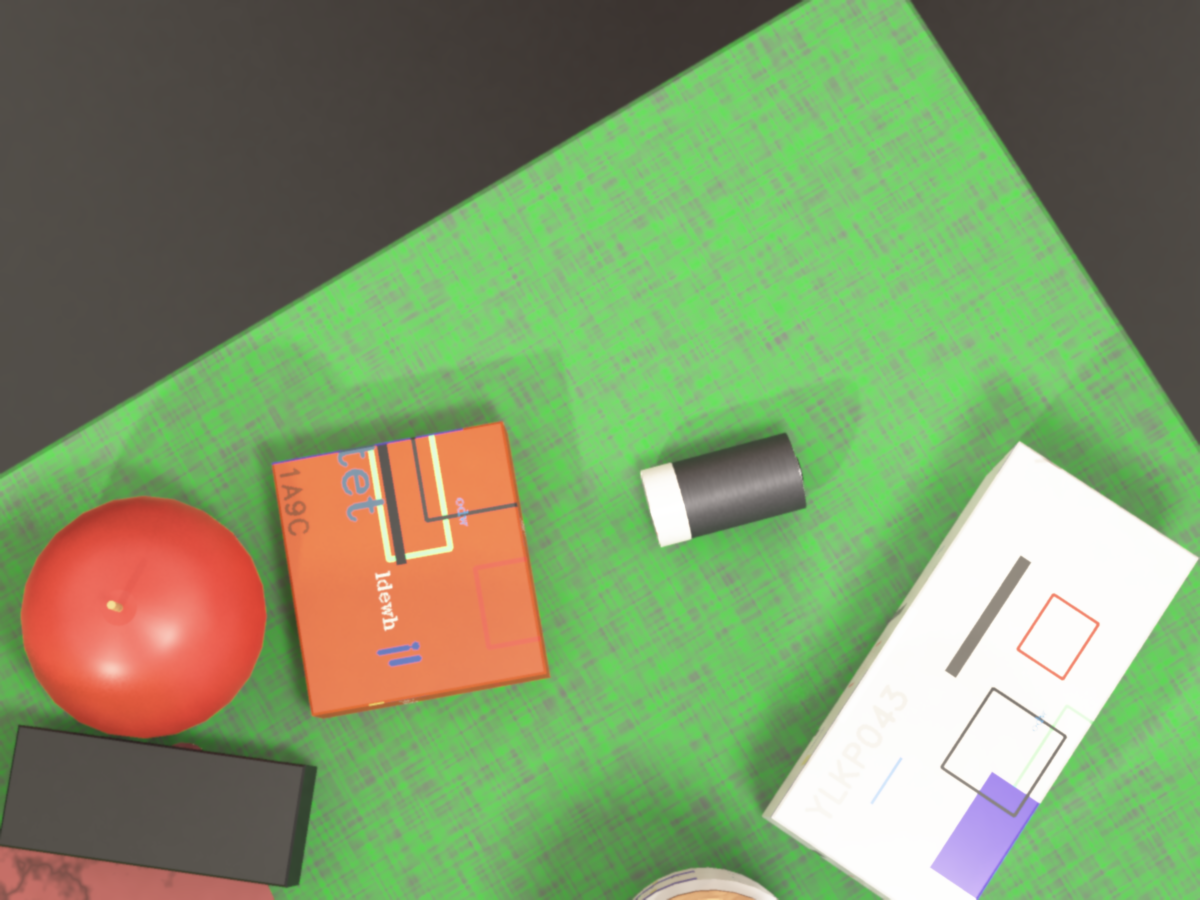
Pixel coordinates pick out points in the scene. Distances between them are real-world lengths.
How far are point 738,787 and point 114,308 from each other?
39.13 inches

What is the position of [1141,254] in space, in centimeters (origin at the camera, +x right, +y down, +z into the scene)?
(37.7, -13.6, 165.8)

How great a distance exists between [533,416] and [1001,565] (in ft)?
0.574

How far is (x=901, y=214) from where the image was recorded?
2.658 ft

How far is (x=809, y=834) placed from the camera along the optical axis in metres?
0.703

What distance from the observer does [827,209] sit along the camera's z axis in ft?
2.662

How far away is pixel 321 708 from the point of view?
2.508ft

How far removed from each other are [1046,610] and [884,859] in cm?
8.8

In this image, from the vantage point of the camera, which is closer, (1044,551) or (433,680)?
(1044,551)

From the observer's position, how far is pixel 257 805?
0.759 meters

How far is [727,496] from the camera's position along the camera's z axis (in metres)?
0.772

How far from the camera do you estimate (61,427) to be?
5.456 feet

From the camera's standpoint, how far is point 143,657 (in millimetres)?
727

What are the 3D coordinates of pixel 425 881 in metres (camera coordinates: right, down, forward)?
(-0.057, 0.142, 0.782)

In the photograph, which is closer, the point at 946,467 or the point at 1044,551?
the point at 1044,551

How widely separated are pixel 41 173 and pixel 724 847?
3.481ft
